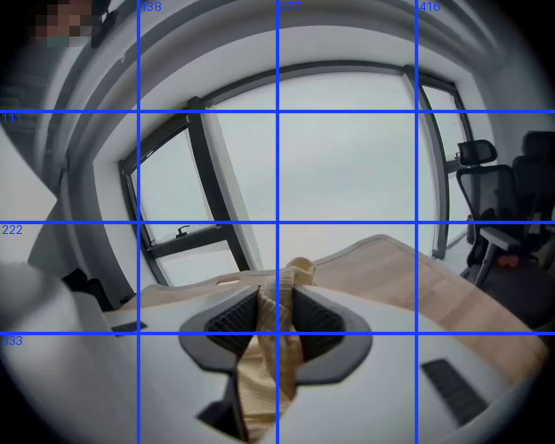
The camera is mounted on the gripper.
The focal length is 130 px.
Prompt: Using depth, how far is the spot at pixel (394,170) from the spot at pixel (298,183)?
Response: About 0.688 m.

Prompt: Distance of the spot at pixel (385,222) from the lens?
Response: About 0.803 m.

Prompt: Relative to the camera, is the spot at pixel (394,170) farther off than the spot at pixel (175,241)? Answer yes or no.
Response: No.

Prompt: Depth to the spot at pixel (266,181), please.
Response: About 0.791 m.

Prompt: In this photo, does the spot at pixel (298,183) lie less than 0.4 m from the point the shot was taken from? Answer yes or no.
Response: No.

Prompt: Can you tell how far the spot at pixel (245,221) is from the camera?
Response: About 0.861 m.

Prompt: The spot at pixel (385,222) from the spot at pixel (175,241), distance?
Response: About 1.548 m.

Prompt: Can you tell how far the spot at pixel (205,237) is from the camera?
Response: About 0.832 m.

